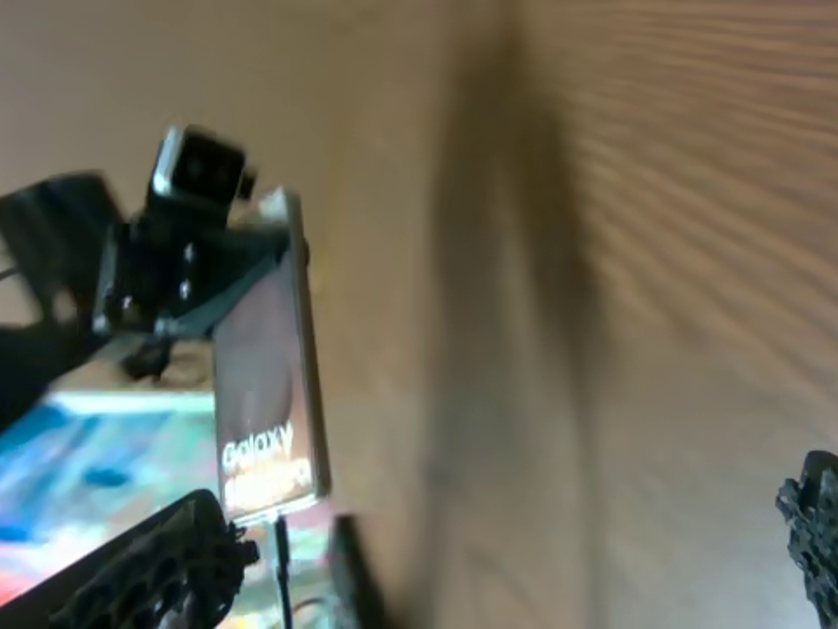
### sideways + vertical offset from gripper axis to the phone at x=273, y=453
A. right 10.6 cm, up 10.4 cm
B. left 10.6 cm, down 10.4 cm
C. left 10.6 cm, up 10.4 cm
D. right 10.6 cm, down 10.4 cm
B

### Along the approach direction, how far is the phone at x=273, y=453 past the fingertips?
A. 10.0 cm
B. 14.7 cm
B

